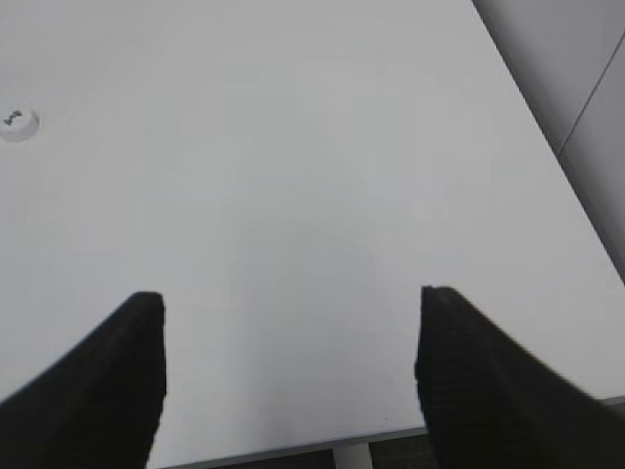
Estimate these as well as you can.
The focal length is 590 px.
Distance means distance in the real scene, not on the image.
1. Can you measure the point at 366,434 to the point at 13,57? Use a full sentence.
The distance from the point at 366,434 to the point at 13,57 is 423 mm.
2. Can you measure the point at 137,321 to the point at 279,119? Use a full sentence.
The distance from the point at 137,321 to the point at 279,119 is 371 mm.
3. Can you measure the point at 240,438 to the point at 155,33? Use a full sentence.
The distance from the point at 240,438 to the point at 155,33 is 363 mm.
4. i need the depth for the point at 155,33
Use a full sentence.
The image puts the point at 155,33 at a depth of 519 mm.
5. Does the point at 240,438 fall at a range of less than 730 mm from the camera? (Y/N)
Y
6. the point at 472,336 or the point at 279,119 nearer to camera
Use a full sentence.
Between the point at 472,336 and the point at 279,119, the lens is nearest to the point at 472,336.
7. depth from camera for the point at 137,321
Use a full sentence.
The point at 137,321 appears at a camera distance of 102 mm.
